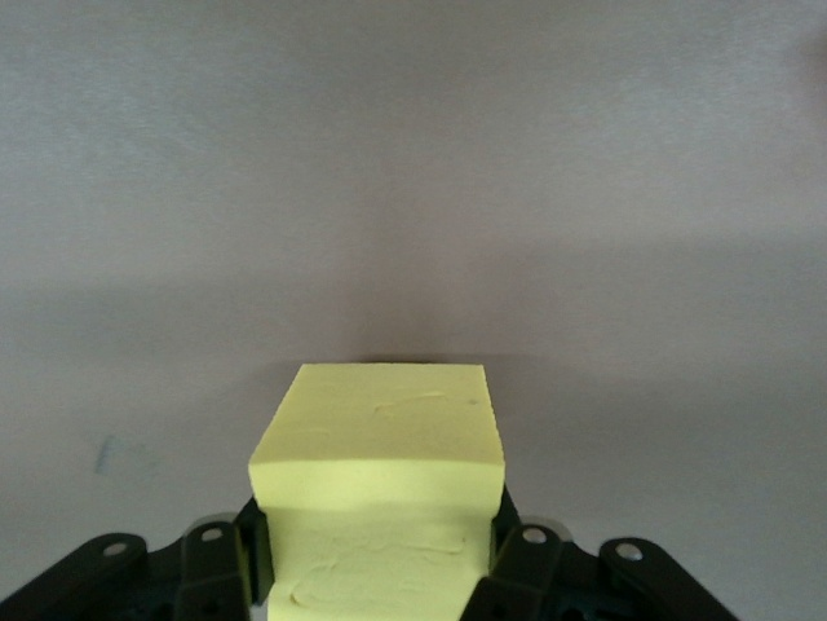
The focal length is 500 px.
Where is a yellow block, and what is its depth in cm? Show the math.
Position in the image: (377, 468)
Edge pixels: (253, 492), (500, 492)
Size in the image = 500 - 253 = 247 px
Actual size ≈ 6.2 cm
Distance = focal length · actual size / size in the image = 500 · 6.2 / 247 = 12.6 cm
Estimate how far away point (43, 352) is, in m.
0.198
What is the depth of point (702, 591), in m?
0.094
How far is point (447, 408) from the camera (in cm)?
14.5
